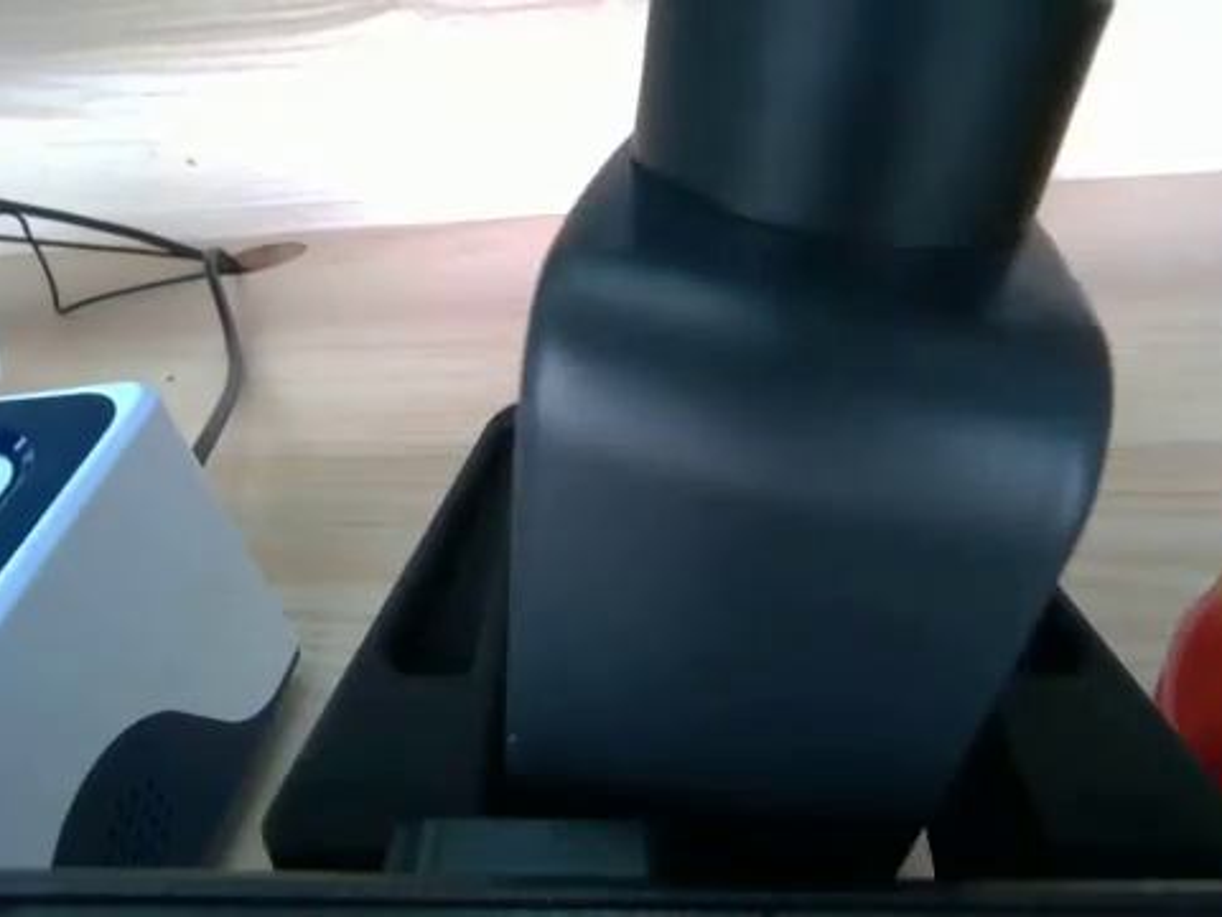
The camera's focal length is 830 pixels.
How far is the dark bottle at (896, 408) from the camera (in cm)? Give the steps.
Physical span ≈ 3.8 cm
Endpoints: (522, 396), (1109, 415)
Span in the image = √((1109 − 522)² + (415 − 396)²) = 587 px
Depth = focal length × physical span ÷ span in the image = 830 × 3.8 ÷ 587 = 5.4 cm
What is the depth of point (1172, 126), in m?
0.329
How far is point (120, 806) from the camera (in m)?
0.112
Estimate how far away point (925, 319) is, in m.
0.054
